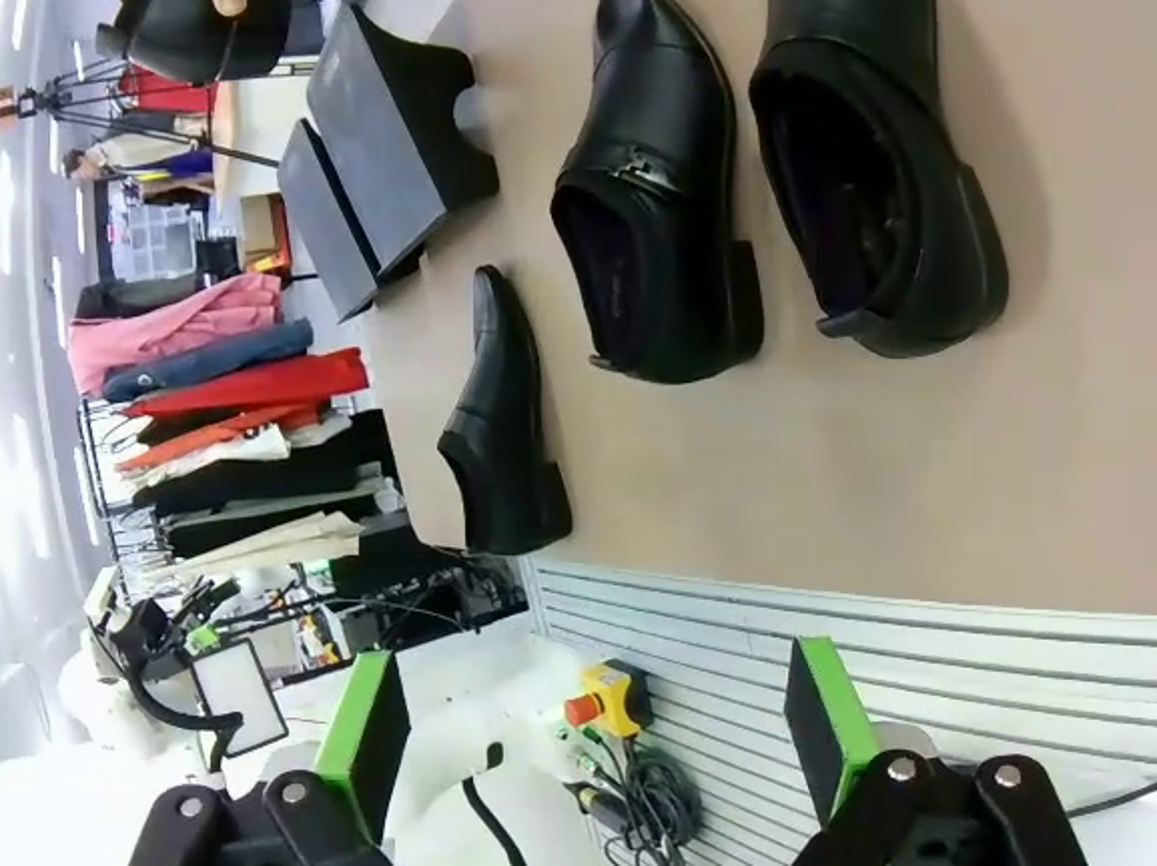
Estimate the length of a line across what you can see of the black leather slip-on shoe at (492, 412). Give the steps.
Real span ≈ 8.5 cm
Edge pixels: (451, 421), (541, 402)
Span in the image = √((541 − 451)² + (421 − 402)²) = 92 px
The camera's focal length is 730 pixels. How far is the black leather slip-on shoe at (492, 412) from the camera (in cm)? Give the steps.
Distance = focal length × real span ÷ span in the image = 730 × 8.5 ÷ 92 = 67.4 cm
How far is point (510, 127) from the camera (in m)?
0.613
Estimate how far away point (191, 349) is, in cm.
184.2
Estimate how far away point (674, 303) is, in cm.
38.2
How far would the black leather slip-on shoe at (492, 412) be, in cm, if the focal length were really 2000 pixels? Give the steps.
Distance = focal length × real span ÷ span in the image = 2000 × 8.5 ÷ 92 = 184.8 cm
